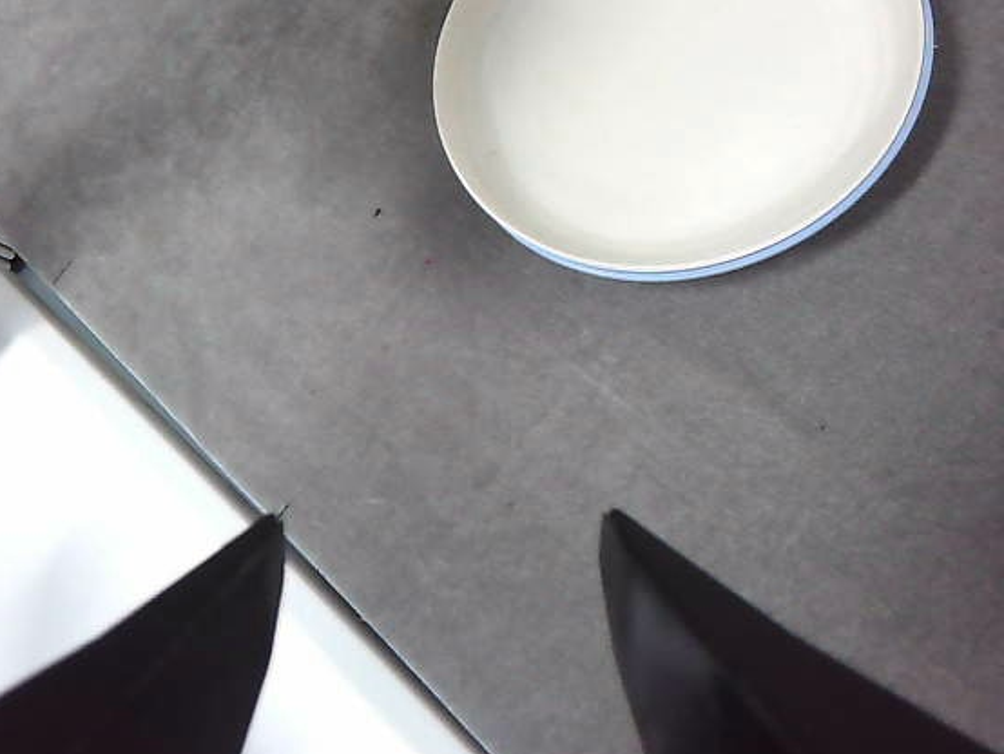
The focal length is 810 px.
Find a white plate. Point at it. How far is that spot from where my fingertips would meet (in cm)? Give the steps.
Where the fingertips would meet: pixel (445, 540), depth: about 12.3 cm
White plate: pixel (687, 84), depth: about 36.9 cm
Ahead = object depth - fingertip depth = 36.9 - 12.3 = 24.6 cm
Right of the fingertips: about 11.1 cm
Down from the fingertips: about -14.7 cm
Distance = sqrt(ahead^2 + right^2 + down^2) = sqrt(24.6^2 + 11.1^2 + (-14.7)^2) = 30.7 cm
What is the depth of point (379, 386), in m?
0.391
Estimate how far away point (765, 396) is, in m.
0.324
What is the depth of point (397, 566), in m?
0.362
